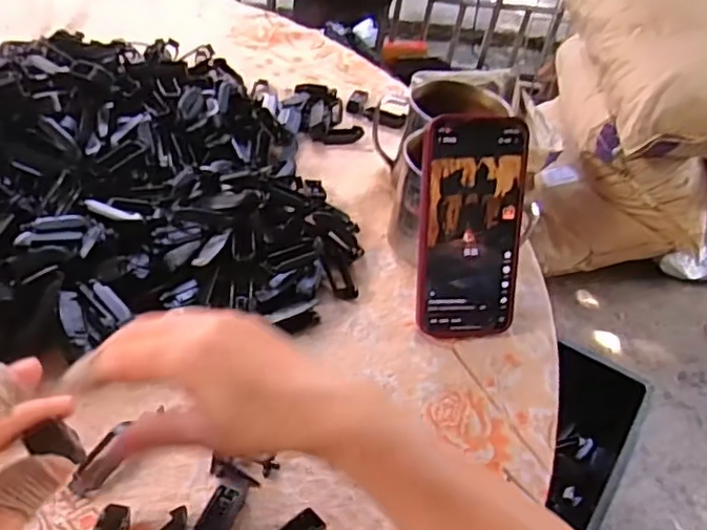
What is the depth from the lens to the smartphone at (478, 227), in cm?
46.4
